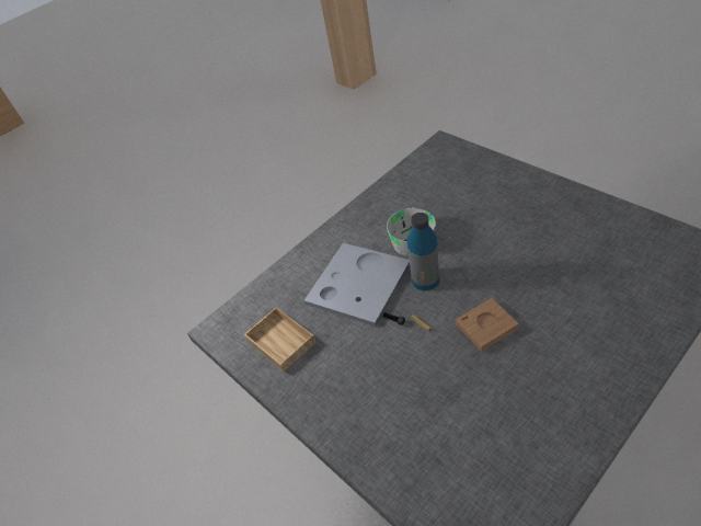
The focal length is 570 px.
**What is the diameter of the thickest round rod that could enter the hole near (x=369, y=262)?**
5.3 centimeters

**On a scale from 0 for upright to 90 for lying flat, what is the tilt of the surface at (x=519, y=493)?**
90°

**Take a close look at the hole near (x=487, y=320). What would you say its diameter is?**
3.6 centimeters

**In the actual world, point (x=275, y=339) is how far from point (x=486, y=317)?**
38.3 centimeters

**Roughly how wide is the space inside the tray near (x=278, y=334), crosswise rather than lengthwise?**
7.5 centimeters

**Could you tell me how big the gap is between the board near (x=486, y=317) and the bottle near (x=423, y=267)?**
8.9 centimeters

